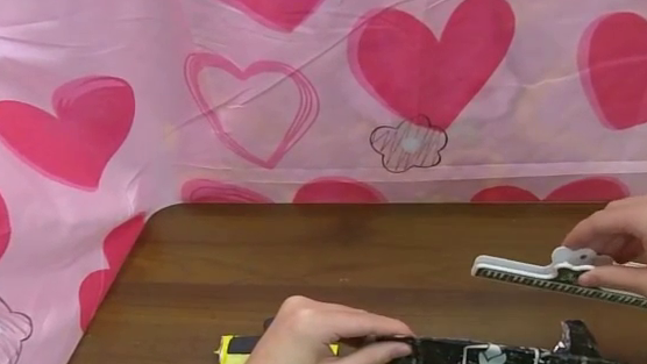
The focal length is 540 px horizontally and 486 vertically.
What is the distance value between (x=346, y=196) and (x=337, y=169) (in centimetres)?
5.7

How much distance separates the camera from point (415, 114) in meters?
0.591

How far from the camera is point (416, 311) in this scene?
539 millimetres

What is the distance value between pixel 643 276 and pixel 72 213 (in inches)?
19.76

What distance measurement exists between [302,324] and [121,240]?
17.05 inches

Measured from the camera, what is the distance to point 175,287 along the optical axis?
2.068ft

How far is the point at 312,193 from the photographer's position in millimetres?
710

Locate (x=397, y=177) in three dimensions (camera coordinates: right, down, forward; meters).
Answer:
(0.090, -0.005, 0.663)

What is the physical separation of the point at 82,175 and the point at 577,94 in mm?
533

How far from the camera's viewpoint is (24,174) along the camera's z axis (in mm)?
516

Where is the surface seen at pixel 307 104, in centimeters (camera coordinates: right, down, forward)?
(-1.6, -8.8, 60.0)

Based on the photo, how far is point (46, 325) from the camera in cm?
52.8

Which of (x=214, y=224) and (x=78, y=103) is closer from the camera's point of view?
(x=78, y=103)

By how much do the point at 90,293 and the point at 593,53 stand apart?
0.589 m

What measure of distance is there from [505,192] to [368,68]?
0.849 feet

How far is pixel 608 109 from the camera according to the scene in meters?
0.569

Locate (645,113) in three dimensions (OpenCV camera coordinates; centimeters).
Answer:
(33.9, -8.0, 56.8)

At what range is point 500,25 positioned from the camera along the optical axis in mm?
526

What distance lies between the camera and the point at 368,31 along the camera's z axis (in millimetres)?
535
